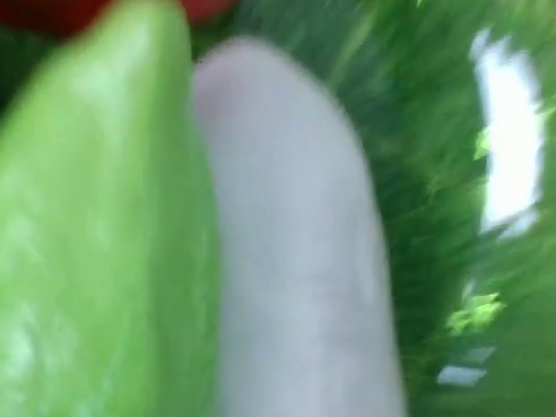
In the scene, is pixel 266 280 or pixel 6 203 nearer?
pixel 6 203

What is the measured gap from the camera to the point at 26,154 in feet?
0.40

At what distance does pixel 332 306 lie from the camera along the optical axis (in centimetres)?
16.7

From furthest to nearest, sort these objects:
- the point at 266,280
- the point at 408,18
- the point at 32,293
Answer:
the point at 408,18 → the point at 266,280 → the point at 32,293

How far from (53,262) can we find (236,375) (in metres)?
0.05

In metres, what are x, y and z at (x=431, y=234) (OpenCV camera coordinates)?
(0.032, 0.006, 0.224)

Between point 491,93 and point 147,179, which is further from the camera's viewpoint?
point 491,93

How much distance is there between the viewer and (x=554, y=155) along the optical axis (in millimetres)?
222

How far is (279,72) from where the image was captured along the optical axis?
0.573 feet

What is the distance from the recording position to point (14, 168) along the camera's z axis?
123mm

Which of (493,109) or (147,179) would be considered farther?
(493,109)

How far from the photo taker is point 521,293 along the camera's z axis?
8.72 inches

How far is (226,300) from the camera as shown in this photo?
0.527 ft

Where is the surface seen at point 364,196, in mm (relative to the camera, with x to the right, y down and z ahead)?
(14, -2, 179)

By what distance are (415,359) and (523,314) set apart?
0.077ft

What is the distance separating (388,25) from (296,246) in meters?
0.07

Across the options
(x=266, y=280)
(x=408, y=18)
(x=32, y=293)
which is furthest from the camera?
(x=408, y=18)

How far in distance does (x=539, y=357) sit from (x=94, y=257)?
0.13m

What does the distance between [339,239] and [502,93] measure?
0.07 m

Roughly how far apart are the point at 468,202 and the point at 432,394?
0.04 metres

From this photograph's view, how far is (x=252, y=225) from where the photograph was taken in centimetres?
16.3

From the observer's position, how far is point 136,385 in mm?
122

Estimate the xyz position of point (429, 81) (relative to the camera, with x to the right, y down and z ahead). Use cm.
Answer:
(3.1, -2.6, 22.5)
